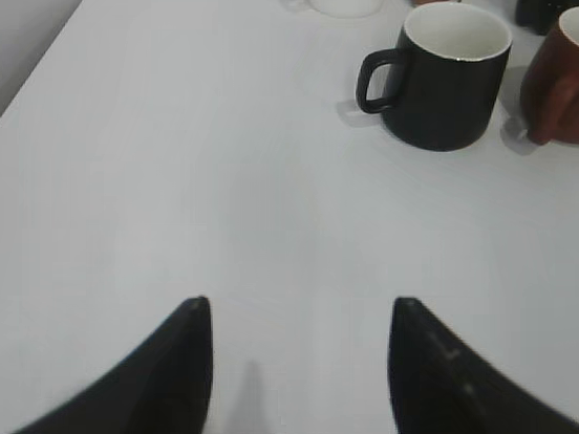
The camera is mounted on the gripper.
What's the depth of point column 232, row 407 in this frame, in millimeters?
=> 281 mm
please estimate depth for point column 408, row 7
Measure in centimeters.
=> 56.6 cm
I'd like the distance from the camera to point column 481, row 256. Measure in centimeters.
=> 34.8 cm
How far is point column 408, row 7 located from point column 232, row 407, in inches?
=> 18.4 in
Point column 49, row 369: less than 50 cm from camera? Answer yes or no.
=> yes
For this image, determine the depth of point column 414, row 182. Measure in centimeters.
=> 39.0 cm
